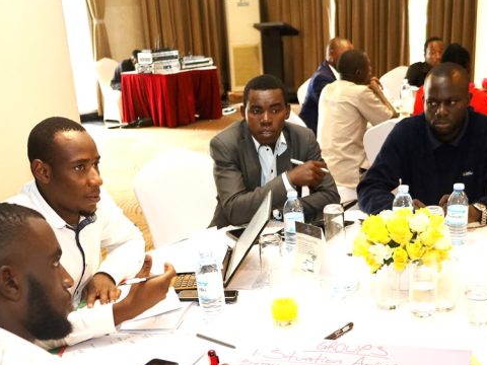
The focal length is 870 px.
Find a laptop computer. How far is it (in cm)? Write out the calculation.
Pixel: (236, 251)
Edge pixels: (177, 291), (271, 206)
Span in the image = sqrt((271 - 177)^2 + (291 - 206)^2) = 127 px
Actual span ≈ 32.9 cm
Depth = focal length * actual span / span in the image = 870 * 32.9 / 127 = 225.4 cm
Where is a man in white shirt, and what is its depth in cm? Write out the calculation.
Pixel: (87, 229)
Edge pixels: (46, 119), (123, 320)
Span in the image = sqrt((123 - 46)^2 + (320 - 119)^2) = 215 px
Actual span ≈ 59.5 cm
Depth = focal length * actual span / span in the image = 870 * 59.5 / 215 = 240.8 cm
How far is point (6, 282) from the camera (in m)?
1.433
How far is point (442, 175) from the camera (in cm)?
302.2
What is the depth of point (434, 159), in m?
3.011
